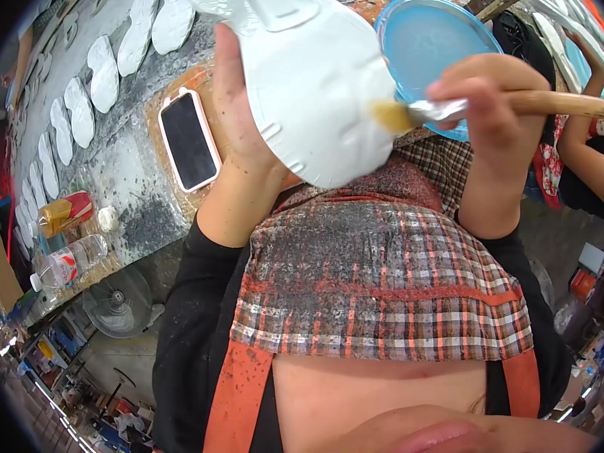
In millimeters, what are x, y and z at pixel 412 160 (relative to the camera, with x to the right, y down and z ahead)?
(217, -131, 408)

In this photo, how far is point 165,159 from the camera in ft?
1.091

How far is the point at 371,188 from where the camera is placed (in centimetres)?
31.3

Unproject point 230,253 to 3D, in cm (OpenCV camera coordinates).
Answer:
(-8.3, 3.2, 25.9)

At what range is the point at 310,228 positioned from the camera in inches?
8.21

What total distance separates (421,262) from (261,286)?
5.30 inches

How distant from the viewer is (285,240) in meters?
0.206

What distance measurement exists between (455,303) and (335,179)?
137 mm

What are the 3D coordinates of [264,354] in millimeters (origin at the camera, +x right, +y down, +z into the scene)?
(-28, 92, 148)

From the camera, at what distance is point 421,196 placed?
1.003 feet

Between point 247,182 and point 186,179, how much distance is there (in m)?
0.190

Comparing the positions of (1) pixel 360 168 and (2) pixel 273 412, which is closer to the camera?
(2) pixel 273 412

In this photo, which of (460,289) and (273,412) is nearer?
(273,412)

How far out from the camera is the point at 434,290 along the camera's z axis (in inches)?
6.00

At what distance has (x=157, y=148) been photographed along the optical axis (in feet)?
1.065

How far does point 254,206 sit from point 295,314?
0.365 ft

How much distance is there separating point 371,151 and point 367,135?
14 mm

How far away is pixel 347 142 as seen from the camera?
0.503 feet

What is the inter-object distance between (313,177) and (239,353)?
0.144 meters

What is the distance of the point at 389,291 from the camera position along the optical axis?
0.536 ft
